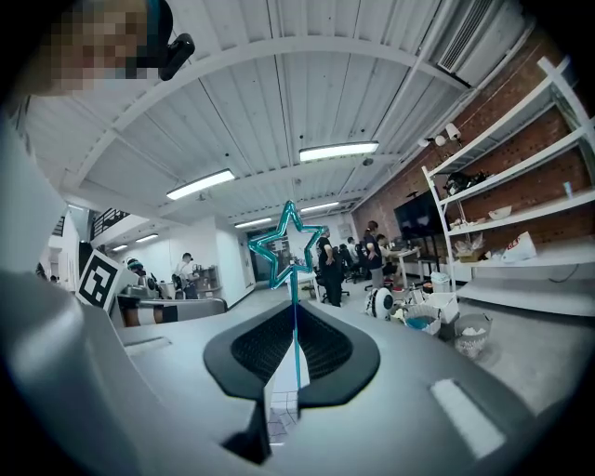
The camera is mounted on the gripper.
I need to know: is the point at (225, 225) nearer the camera than the point at (254, 172) is? (yes/no)
Answer:
No.
I need to know: is the point at (403, 266) nearer the camera than the point at (318, 220) is? (yes/no)
Answer:
Yes.
I need to know: is the point at (220, 144) nearer the camera than the point at (180, 236) is? (yes/no)
Answer:
Yes.
What distance separates the point at (310, 183) from the camera in m?
Answer:
Roughly 3.47 metres.
